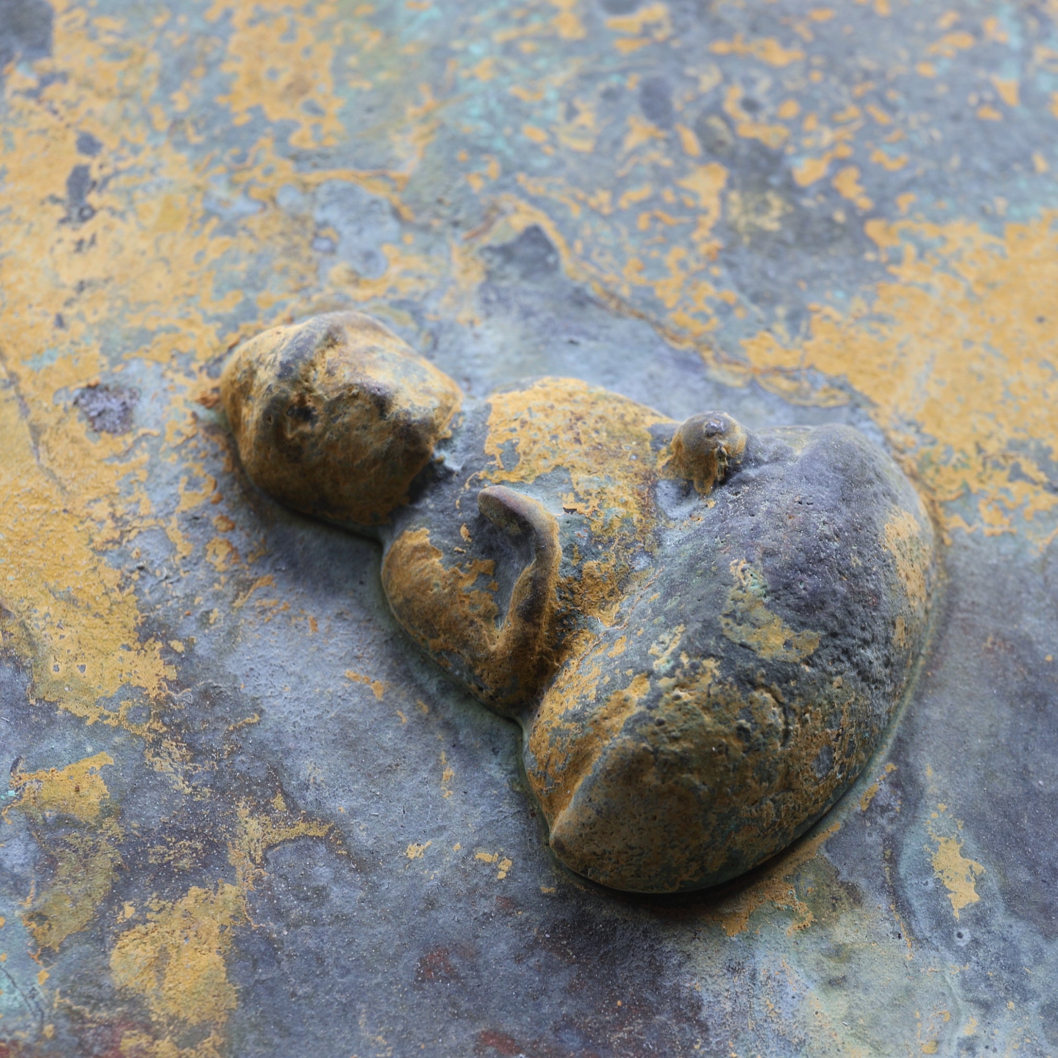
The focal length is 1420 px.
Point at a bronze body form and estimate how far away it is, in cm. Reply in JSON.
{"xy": [612, 587], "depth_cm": 12.8}
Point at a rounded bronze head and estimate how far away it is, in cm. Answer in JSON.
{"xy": [336, 416], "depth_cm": 13.7}
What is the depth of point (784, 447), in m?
0.13
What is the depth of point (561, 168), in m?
0.17
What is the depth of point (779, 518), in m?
0.13
